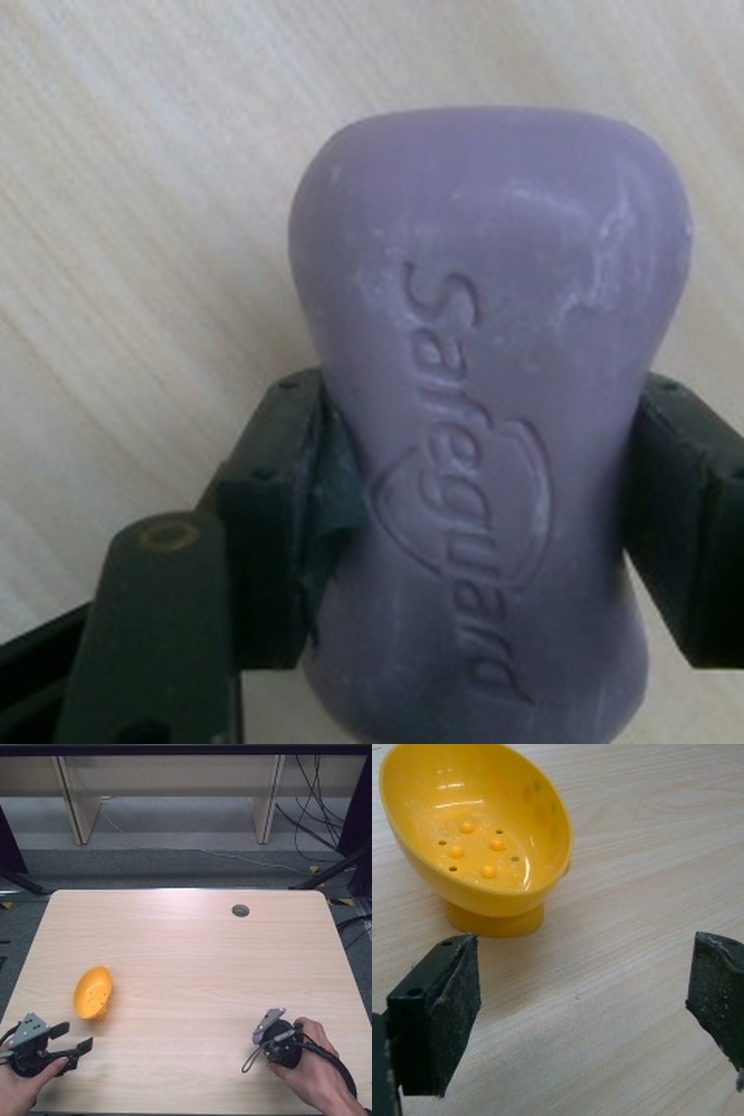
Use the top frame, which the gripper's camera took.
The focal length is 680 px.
Tell me whether pixel (435, 609) is closer to the camera than pixel (466, 54).
Answer: yes
between pixel (618, 286) and pixel (107, 109) which is further from camera
Answer: pixel (107, 109)
distance the purple soap bar @ (495, 385) and pixel (581, 671)
Answer: about 3.8 cm
what is distance of pixel (581, 671) to the camera
Answer: about 8.0 cm
Are the camera and the purple soap bar @ (495, 385) separated by more than 4 cm?
Answer: yes
Estimate depth: pixel (534, 429).
Answer: about 7.4 cm
What distance is pixel (450, 144) from the camera at?
Answer: about 7.1 cm
